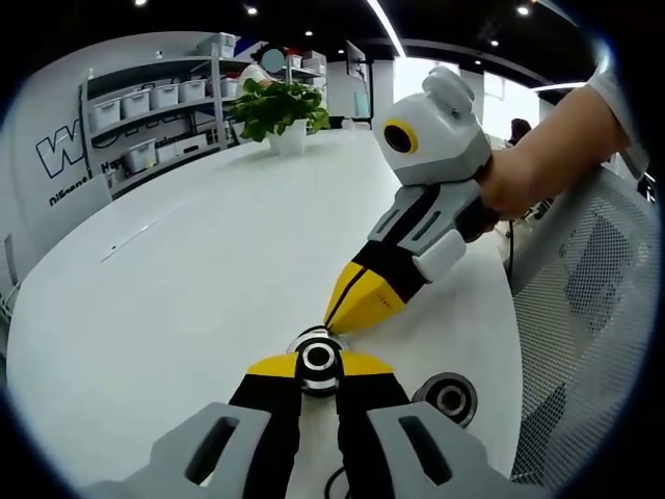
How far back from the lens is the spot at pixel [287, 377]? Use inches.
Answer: The depth is 3.3 in.
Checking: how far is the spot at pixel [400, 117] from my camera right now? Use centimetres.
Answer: Its depth is about 11.9 cm.
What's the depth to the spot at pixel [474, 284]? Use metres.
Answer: 0.193 m or so.
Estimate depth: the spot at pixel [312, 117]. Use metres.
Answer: Depth: 0.658 m.
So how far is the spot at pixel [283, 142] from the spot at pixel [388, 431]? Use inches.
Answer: ~31.8 in
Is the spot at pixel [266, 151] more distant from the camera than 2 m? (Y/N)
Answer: N.
